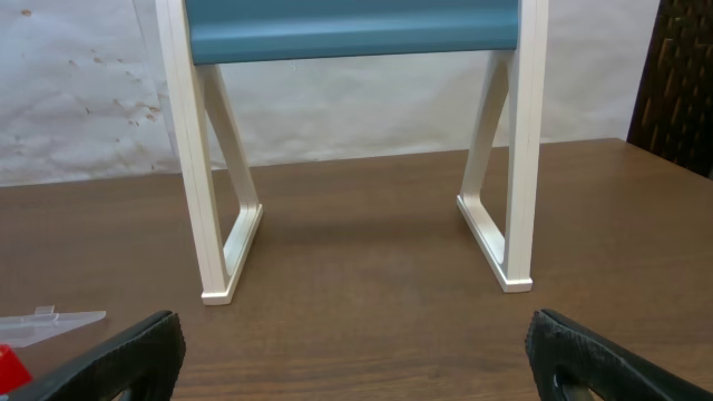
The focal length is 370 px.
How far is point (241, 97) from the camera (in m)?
0.567
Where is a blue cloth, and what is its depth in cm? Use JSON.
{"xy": [243, 29], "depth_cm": 28.4}
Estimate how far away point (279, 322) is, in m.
0.317
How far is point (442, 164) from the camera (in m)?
0.581
